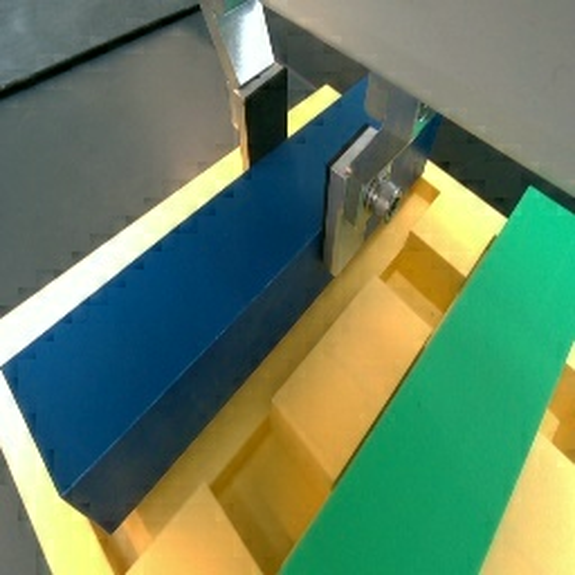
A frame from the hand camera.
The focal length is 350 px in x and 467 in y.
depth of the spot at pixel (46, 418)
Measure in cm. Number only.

9.1

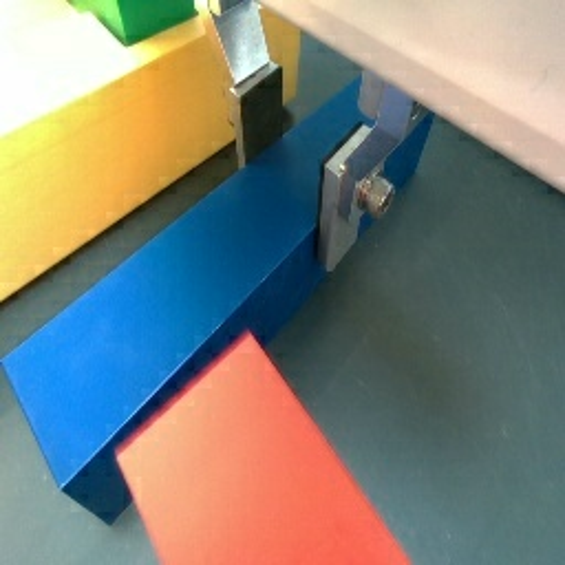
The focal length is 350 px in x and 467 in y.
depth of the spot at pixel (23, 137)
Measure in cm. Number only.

12.1

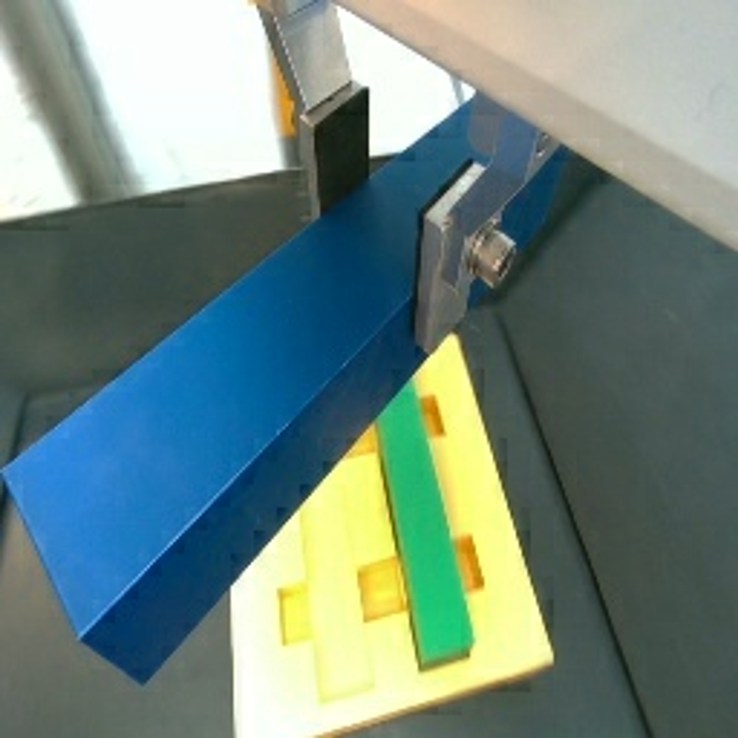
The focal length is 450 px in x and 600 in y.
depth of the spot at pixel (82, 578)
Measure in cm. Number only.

9.4

